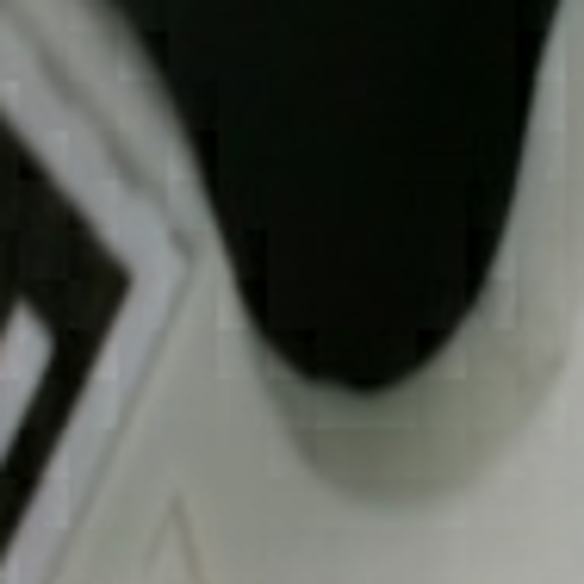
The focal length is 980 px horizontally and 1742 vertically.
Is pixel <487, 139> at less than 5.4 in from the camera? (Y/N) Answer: Y
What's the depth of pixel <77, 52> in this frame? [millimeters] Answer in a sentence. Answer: Pixel <77, 52> lies at roughly 74 mm from the camera.
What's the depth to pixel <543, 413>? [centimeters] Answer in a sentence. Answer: Along the camera's viewing axis, pixel <543, 413> is 7.1 cm out.
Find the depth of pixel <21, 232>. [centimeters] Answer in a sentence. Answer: In this image, the depth of pixel <21, 232> is roughly 7.5 cm.
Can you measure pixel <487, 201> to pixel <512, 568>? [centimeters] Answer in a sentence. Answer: The estimated distance from pixel <512, 568> to pixel <487, 201> is 4.2 cm.
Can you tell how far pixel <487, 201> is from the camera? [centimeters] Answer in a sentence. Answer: From the lens, pixel <487, 201> is about 11.1 cm away.
